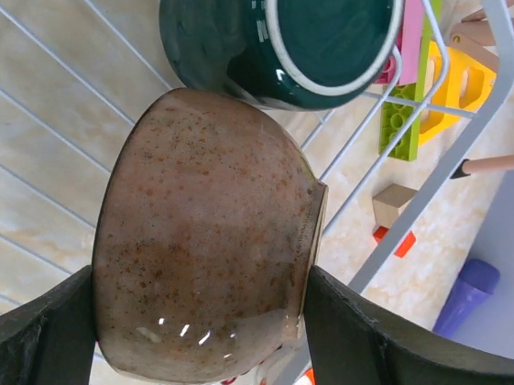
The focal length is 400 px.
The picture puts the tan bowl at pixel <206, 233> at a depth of 12.2 cm.
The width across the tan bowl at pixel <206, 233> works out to 7.3 cm.
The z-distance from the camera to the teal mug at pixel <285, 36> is 14.6 cm.
